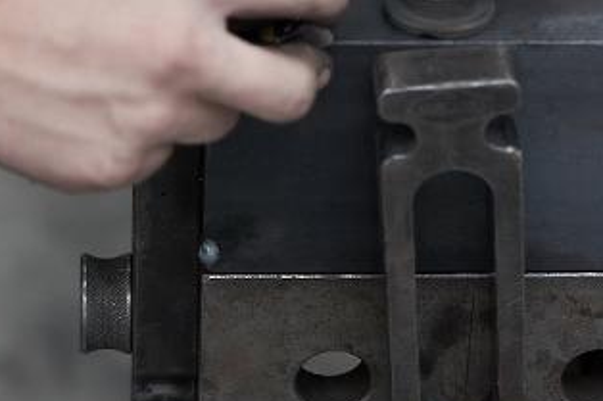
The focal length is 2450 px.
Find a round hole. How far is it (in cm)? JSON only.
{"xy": [333, 382], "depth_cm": 96.5}
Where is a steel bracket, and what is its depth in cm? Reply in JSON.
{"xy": [413, 154], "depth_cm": 83.6}
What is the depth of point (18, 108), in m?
0.858
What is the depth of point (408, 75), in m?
0.832
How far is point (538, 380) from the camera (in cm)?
93.3
